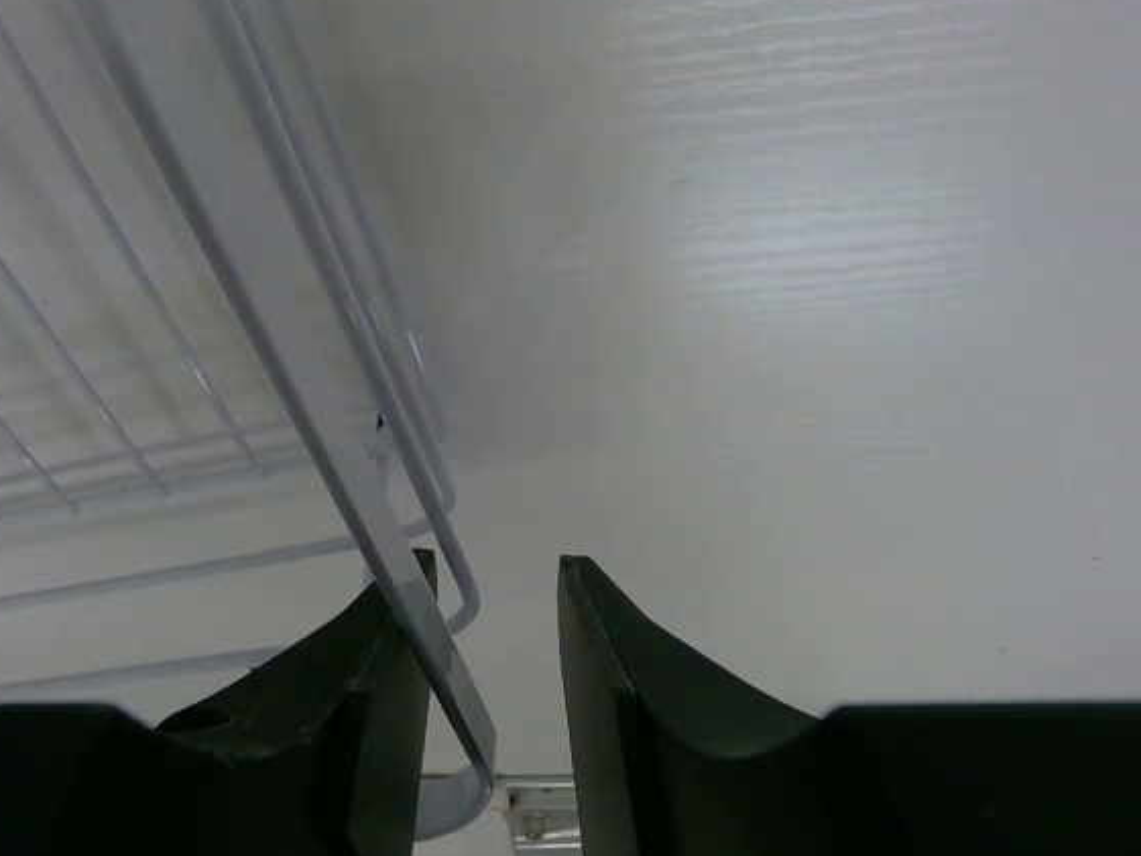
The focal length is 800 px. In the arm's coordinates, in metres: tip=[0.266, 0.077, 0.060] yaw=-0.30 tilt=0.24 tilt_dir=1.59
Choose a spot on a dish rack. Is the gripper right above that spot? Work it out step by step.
Dish rack: pixel (27, 387)
Where the gripper would land: (513, 364)
Offset right in the picture ≈ -0.137 m
Offset up in the picture ≈ -0.012 m
Picture right, in the arm's axes = (cos(yaw), sin(yaw)) = (cos(-0.30), sin(-0.30)) = (0.955, -0.296)
Picture up, in the arm's axes = (-sin(yaw), cos(yaw)) = (0.296, 0.955)
Move = offset right * picture right + offset up * picture up = -0.137 * (0.955, -0.296) + (-0.012) * (0.296, 0.955) = (-0.134, 0.029) m
New position = tip + move = (0.266, 0.077) + (-0.134, 0.029) = (0.132, 0.106) m
Length of the move = sqrt((-0.134)^2 + 0.029^2) = 0.137 m
Lined up (within 0.02 m)? 0.137 >= 0.02, so no
